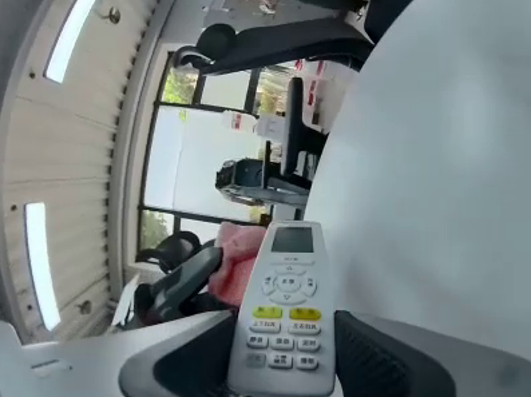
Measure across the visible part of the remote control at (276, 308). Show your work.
Real span ≈ 4.7 cm
Edge pixels: (241, 306), (334, 313)
Apparent span = √((334 − 241)² + (313 − 306)²) = 93 px
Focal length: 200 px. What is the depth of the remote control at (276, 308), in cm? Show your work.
Distance from the camera = focal length × real span / apparent span = 200 × 4.7 / 93 = 10.1 cm
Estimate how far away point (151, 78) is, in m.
2.46
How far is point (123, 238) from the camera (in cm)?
281.7
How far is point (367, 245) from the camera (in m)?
0.17
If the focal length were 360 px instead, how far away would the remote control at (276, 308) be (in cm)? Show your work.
Distance from the camera = focal length × real span / apparent span = 360 × 4.7 / 93 = 18.2 cm
